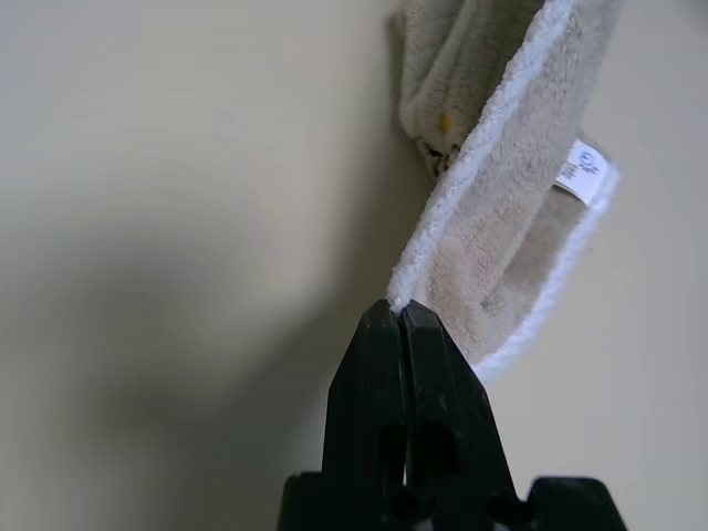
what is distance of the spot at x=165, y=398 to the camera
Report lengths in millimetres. 151
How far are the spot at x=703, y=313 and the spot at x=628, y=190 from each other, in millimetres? 80
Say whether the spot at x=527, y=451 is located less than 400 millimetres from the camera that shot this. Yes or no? Yes.
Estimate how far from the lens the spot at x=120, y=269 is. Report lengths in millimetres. 159
